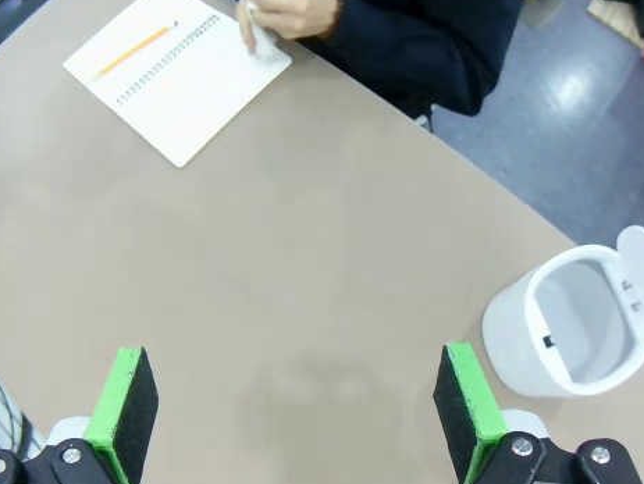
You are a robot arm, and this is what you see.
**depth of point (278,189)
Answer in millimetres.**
598 millimetres

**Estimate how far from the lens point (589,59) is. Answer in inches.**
68.7 inches

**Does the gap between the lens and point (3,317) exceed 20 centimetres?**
yes

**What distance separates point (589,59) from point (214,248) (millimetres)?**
1829 millimetres

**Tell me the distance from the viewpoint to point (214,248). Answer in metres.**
0.578 metres

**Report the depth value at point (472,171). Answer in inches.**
23.8 inches

